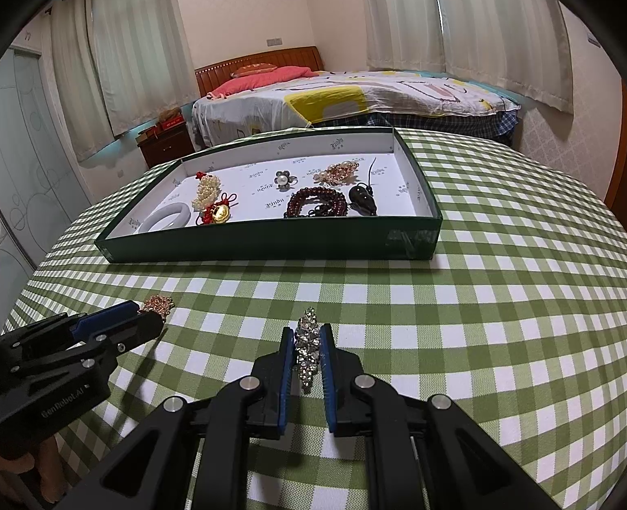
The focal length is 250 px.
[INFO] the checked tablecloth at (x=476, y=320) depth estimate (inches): 4.6
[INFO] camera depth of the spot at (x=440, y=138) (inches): 16.0
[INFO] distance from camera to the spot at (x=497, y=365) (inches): 3.7
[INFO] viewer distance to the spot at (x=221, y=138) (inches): 45.7
